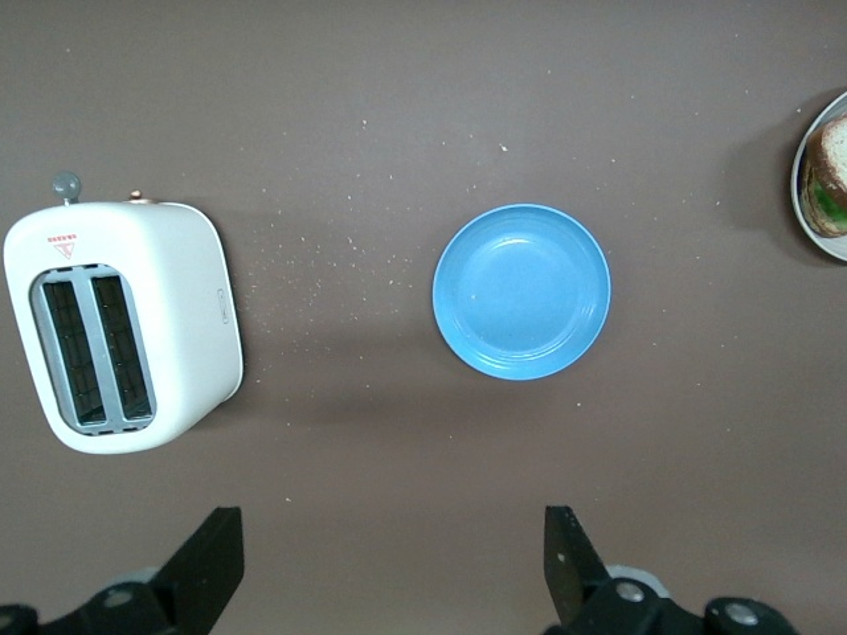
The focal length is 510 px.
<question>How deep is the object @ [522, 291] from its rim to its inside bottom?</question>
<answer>17 mm.</answer>
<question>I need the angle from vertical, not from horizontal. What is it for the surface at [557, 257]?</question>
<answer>84°.</answer>
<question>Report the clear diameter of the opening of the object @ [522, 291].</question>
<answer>186 mm.</answer>
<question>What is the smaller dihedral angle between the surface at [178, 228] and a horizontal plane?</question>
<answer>90°.</answer>
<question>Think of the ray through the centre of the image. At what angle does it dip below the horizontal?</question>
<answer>80°.</answer>
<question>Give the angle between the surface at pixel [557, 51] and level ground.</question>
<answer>0°.</answer>
